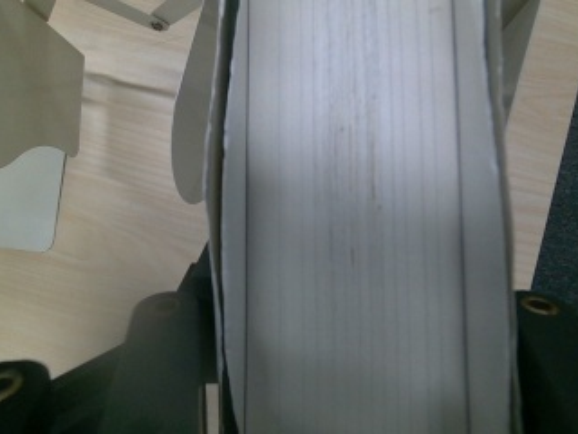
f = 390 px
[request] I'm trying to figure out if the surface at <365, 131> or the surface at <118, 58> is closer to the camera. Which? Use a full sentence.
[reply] Of the surface at <365, 131> and the surface at <118, 58>, the shallower in depth is the surface at <365, 131>.
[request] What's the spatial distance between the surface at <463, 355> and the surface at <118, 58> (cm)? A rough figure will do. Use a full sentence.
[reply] The distance from the surface at <463, 355> to the surface at <118, 58> is 32 cm.
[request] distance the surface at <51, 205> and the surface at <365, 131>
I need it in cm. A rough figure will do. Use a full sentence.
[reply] The surface at <365, 131> lies at a distance from the surface at <51, 205> of about 30 cm.
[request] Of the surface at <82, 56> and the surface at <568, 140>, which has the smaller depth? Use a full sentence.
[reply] The nearer to the camera, of the surface at <82, 56> and the surface at <568, 140>, is the surface at <82, 56>.
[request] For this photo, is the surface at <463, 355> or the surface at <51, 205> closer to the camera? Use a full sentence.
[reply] From the camera's viewpoint, the closer of the surface at <463, 355> and the surface at <51, 205> is the surface at <463, 355>.
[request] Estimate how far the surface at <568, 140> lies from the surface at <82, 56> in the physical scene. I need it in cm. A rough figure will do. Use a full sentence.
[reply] A string stretched from the surface at <82, 56> to the surface at <568, 140> would measure 103 cm.
